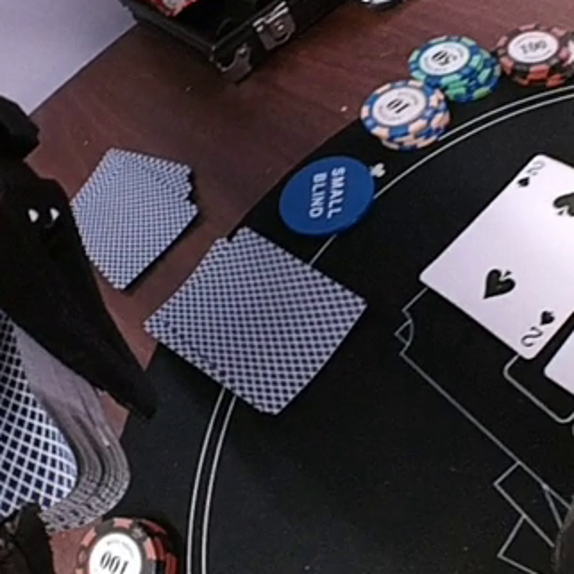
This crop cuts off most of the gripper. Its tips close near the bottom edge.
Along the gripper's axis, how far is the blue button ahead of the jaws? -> 21.5 centimeters
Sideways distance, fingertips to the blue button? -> 1.2 centimeters right
